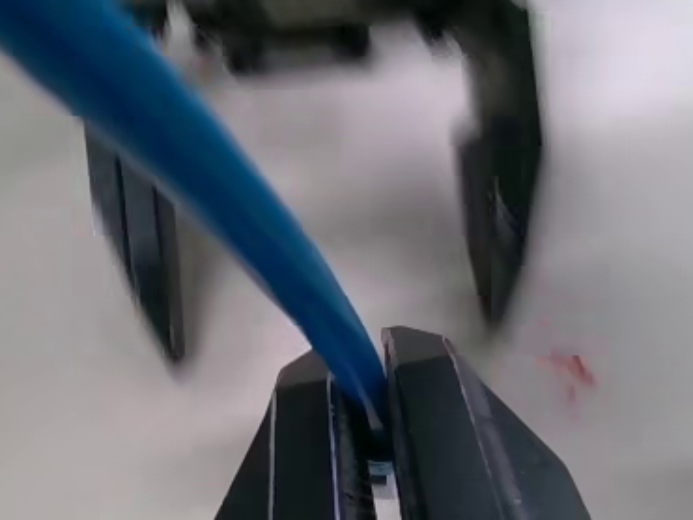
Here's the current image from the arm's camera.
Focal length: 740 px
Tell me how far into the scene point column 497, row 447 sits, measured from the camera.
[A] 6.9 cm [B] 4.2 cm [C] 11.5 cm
A
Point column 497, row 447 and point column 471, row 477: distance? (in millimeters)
5 mm.
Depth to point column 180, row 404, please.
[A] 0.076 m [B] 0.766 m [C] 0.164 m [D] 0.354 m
C
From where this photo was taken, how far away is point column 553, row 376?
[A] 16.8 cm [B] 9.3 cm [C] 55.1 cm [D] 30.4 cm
A
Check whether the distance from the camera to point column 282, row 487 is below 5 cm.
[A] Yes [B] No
B
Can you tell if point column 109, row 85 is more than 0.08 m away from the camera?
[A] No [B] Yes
A
